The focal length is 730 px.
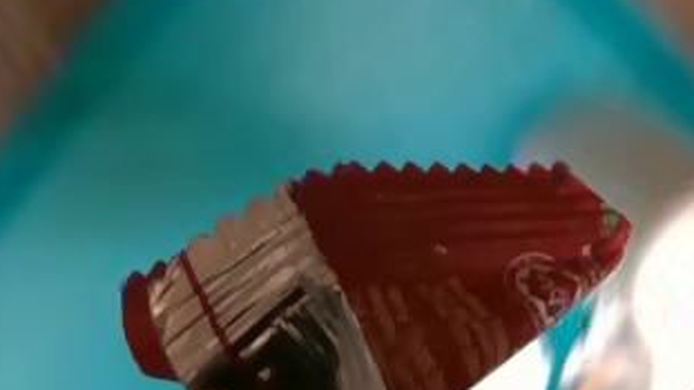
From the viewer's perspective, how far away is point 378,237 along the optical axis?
0.305ft

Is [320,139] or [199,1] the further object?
[320,139]

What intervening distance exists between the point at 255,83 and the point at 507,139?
0.10 meters

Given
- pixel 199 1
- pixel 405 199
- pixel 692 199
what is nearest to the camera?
pixel 405 199

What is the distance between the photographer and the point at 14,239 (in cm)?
26.6

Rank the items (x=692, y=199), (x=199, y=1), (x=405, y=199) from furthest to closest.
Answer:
1. (x=692, y=199)
2. (x=199, y=1)
3. (x=405, y=199)

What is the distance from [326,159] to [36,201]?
0.335 ft

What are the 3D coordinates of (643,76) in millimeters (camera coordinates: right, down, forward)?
(123, -49, 289)

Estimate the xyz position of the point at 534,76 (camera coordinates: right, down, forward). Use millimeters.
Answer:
(74, -47, 280)

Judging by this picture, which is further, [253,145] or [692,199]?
[692,199]

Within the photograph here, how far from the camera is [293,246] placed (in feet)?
0.30

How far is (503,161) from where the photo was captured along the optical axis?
0.952 ft

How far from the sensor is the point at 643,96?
292 mm

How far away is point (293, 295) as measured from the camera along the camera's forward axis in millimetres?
87

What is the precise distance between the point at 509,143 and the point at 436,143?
0.103 feet

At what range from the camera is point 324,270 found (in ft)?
0.29

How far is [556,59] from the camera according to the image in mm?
279

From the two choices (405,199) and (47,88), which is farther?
(47,88)

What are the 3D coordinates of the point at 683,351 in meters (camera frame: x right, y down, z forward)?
(0.145, 0.068, 0.303)

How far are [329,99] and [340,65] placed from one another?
13 mm

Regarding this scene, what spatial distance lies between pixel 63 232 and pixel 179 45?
79 mm

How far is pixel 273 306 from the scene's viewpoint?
8.7 centimetres

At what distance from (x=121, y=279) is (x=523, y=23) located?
0.588ft
